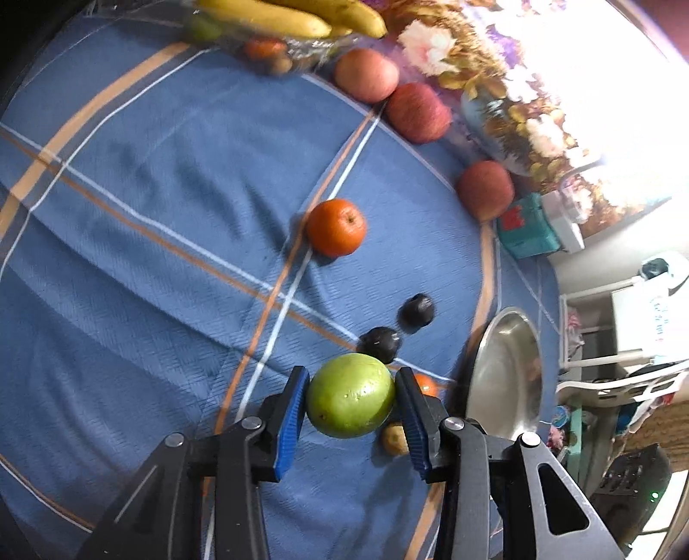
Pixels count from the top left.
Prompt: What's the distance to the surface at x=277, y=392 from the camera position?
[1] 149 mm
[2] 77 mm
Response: 1

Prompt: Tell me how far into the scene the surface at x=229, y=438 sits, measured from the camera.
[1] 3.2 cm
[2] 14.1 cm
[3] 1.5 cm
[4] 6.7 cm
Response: 4

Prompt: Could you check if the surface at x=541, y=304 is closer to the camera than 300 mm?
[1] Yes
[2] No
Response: 2

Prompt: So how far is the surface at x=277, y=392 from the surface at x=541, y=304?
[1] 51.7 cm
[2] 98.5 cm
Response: 1

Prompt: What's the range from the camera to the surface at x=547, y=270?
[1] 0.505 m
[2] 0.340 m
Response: 1

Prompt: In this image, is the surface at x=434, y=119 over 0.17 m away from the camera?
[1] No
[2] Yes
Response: 2

